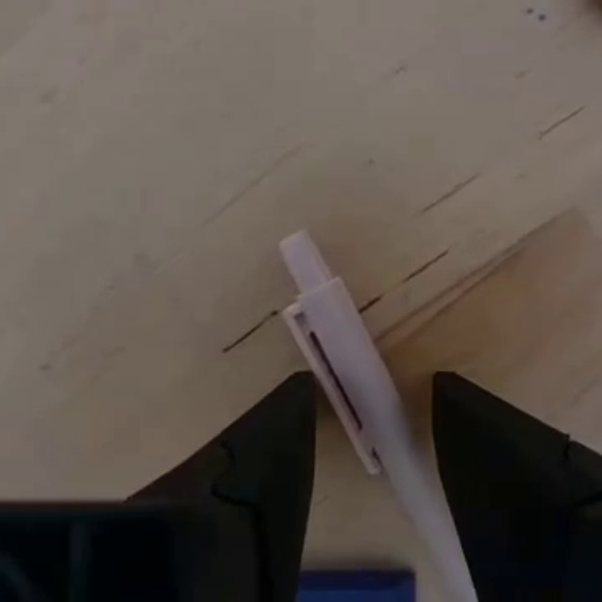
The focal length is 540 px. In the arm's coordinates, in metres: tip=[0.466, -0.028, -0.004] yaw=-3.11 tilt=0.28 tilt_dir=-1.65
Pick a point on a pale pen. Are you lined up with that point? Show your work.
Pale pen: at (353, 377)
Where the gripper would land: (380, 397)
Gap right in the picture ≈ -0.005 m
Gap up in the picture ≈ 0.004 m
Picture right, in the arm's axes = (cos(yaw), sin(yaw)) = (cos(-3.11), sin(-3.11)) = (-1.000, -0.032)
Picture up, in the arm's axes = (-sin(yaw), cos(yaw)) = (0.032, -1.000)
Move = gap right * picture right + gap up * picture up = -0.005 * (-1.000, -0.032) + 0.004 * (0.032, -1.000) = (0.005, -0.004) m
New position = tip + move = (0.466, -0.028) + (0.005, -0.004) = (0.471, -0.032) m
Length of the move = sqrt(0.005^2 + (-0.004)^2) = 0.006 m
Lined up (within 0.02 m)? 0.006 < 0.02, so yes
